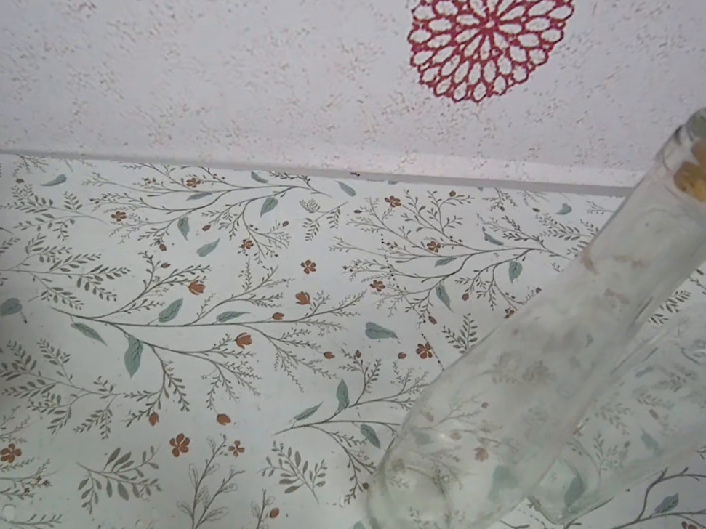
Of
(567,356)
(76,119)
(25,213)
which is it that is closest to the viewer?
(567,356)

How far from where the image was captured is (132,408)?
0.384 meters

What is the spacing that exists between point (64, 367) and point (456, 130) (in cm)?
51.1

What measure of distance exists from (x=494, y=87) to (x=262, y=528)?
517 mm

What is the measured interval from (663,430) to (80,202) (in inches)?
21.43

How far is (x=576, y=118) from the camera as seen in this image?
657 mm

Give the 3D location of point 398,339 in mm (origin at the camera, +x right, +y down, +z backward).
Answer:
(40, 69, -471)

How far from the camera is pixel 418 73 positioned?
1.914 ft

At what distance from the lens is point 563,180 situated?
70.6 cm

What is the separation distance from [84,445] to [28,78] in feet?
1.284

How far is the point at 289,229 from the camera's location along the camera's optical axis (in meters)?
0.534

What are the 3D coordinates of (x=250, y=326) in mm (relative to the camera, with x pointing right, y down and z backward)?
(-99, 56, -452)

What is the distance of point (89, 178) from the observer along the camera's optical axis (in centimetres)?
53.2

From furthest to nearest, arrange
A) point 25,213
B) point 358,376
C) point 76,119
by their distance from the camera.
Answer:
point 76,119
point 25,213
point 358,376

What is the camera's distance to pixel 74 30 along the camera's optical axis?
492mm

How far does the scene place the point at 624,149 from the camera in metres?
0.702

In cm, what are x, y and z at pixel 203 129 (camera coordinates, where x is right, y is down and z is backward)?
(-18.6, -15.4, -59.3)

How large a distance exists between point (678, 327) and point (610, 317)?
0.130 meters

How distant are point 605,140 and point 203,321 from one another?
0.569 m

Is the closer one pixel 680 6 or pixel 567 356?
pixel 567 356

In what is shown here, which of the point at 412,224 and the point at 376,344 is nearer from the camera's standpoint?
the point at 376,344

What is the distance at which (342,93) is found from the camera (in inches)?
23.10

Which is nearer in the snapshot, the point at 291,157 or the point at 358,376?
the point at 358,376
